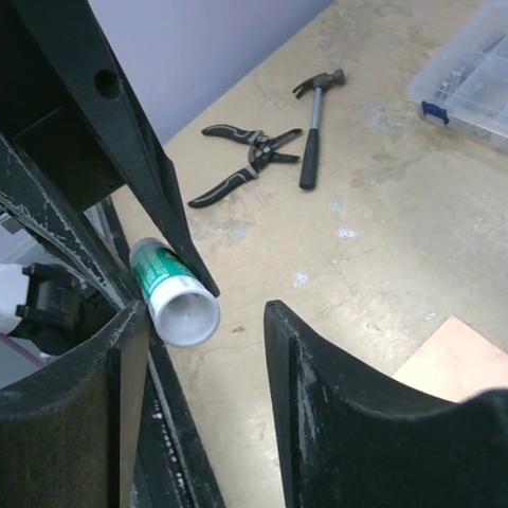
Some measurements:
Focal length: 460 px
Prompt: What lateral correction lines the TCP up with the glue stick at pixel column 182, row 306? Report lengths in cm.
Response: Estimate: 0.8 centimetres left.

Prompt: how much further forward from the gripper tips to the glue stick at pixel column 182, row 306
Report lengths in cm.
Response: Around 1.0 centimetres forward.

